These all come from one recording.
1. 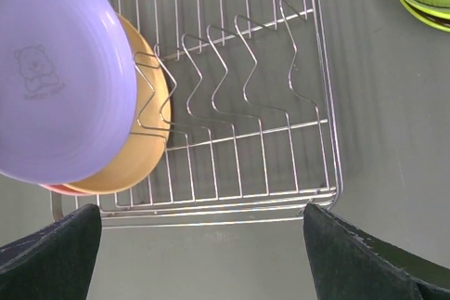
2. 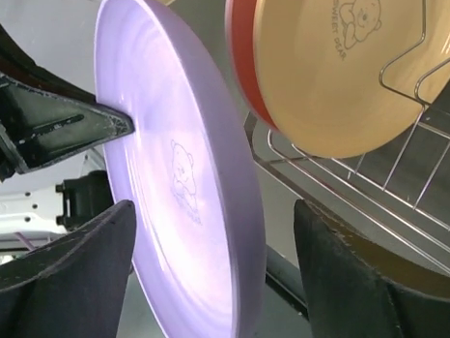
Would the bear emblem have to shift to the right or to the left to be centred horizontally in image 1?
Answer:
right
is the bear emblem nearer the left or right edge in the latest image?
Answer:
right
